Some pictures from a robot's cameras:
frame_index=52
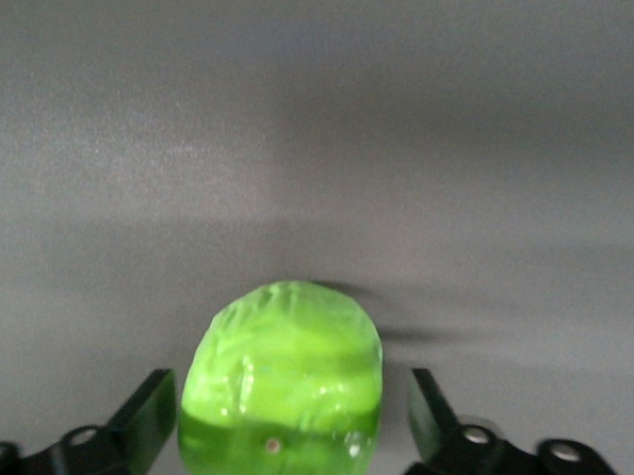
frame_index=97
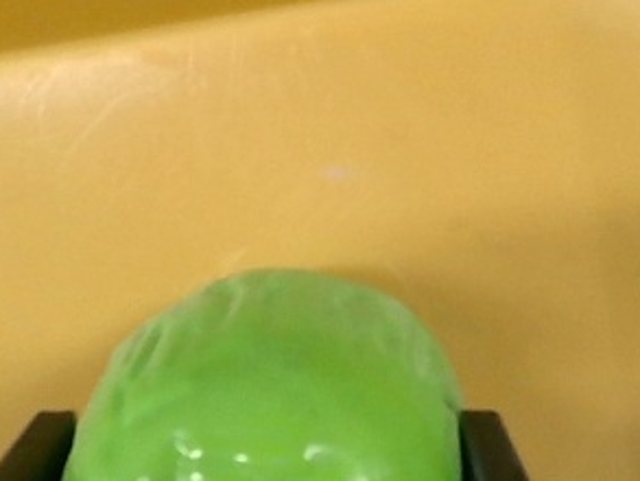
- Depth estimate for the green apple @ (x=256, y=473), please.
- 124 mm
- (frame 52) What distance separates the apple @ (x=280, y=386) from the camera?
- 113 mm
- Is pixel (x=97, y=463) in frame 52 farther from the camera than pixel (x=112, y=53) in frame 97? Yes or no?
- No
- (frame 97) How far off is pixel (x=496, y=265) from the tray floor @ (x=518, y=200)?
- 14 mm
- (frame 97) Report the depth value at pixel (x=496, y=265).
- 177 mm
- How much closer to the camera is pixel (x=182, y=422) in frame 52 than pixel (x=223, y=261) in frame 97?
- 56 mm
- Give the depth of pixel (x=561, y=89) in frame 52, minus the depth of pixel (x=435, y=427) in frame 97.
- 24 mm
